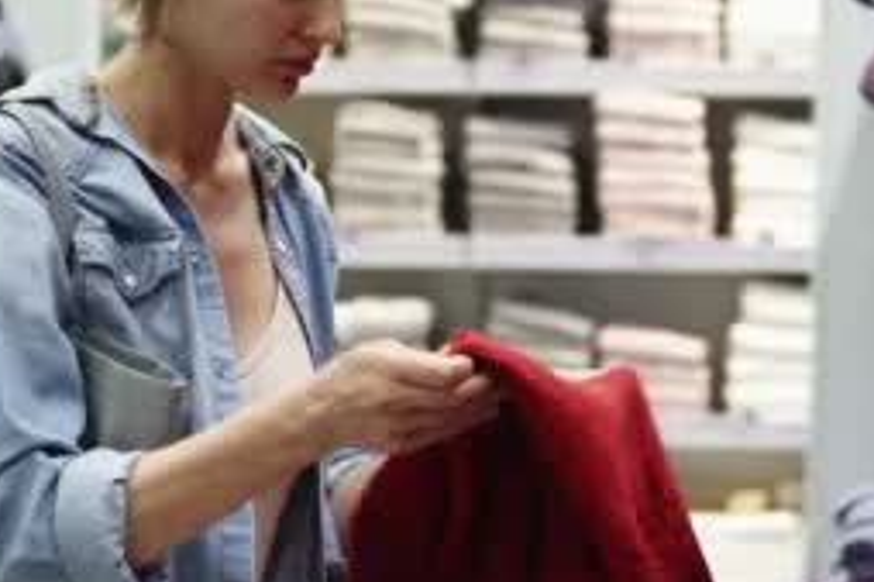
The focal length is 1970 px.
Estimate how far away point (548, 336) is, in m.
4.66
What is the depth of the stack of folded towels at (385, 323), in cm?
450.8
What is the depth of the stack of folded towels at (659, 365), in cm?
452.0
